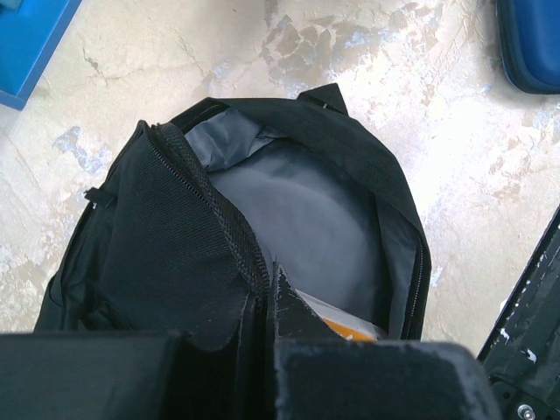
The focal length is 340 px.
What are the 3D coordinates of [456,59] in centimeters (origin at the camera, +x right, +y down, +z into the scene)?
(16.2, -14.5, 32.0)

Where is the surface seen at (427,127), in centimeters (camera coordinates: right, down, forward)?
(13.4, -8.1, 32.1)

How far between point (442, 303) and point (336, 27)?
0.282 m

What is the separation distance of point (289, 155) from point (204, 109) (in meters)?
0.082

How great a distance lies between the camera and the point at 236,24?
33.6 cm

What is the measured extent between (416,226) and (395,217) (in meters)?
0.022

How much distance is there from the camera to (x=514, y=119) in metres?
0.315

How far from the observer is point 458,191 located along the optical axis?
31.8 centimetres

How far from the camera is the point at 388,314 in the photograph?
298 millimetres

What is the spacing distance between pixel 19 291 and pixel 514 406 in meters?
0.488

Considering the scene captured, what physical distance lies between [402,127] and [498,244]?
5.57 inches

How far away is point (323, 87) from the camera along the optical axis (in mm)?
326

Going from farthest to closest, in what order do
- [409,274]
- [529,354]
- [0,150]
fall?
[0,150], [529,354], [409,274]

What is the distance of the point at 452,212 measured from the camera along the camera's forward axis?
0.318m

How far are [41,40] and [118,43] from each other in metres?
0.074

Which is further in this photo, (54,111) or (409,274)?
(54,111)

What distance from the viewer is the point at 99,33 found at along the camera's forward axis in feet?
1.133

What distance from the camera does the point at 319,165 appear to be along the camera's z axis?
0.305 meters

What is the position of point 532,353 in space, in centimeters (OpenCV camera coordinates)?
(22.5, 12.8, 30.7)

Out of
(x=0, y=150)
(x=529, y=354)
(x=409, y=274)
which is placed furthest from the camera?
(x=0, y=150)

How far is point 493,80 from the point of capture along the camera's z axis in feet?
1.041

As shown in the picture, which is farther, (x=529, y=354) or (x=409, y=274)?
(x=529, y=354)

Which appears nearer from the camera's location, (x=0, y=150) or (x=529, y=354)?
(x=529, y=354)
